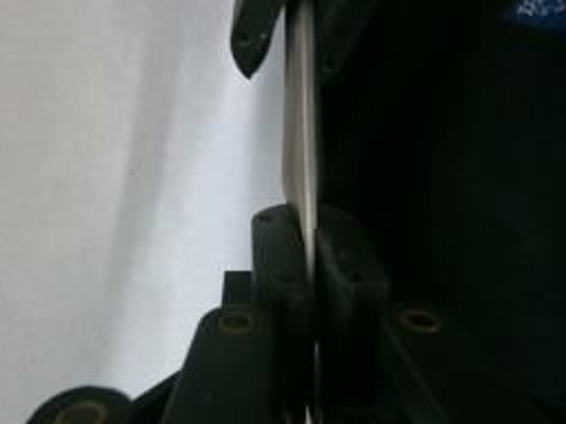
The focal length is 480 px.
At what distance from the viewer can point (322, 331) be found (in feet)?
0.279

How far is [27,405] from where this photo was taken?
0.471 feet

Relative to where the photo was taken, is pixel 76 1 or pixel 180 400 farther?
pixel 76 1

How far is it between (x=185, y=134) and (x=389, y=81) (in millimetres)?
105

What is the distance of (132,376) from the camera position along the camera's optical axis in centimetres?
15.2

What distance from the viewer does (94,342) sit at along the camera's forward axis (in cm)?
14.9

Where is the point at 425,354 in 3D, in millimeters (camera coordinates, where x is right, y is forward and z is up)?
(18, 63, -18)

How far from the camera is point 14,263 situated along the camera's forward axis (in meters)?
0.143

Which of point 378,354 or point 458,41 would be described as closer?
point 378,354

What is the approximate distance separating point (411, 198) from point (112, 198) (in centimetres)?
12.6

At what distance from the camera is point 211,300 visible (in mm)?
159

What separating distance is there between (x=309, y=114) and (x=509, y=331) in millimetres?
141

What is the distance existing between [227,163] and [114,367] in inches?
2.97

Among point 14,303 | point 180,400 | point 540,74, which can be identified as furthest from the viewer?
point 540,74

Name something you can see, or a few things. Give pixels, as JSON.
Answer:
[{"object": "shiny rod", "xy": [300, 145]}]

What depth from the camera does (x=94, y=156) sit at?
15.0cm

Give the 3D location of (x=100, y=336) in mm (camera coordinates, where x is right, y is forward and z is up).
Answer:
(-58, 150, -39)

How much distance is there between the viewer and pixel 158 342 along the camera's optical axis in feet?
0.507
